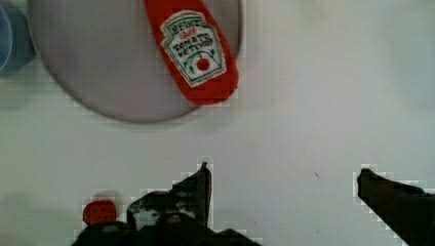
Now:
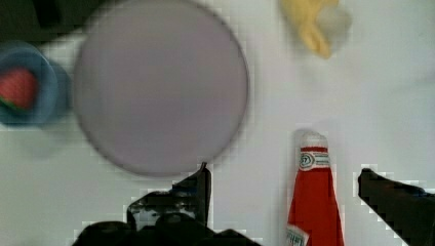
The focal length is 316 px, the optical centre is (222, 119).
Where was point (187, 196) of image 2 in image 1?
on the gripper
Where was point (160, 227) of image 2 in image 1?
on the gripper
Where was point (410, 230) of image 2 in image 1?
on the gripper
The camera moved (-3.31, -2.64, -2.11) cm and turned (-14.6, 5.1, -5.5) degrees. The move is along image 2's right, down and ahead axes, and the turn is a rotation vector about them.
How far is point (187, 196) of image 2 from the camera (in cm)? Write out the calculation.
Match in image 1: it moves with the camera, so can't triangulate
Depth by eye ≈ 12.1 cm
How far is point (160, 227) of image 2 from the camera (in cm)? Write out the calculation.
Match in image 1: it moves with the camera, so can't triangulate
Depth by eye ≈ 9.9 cm
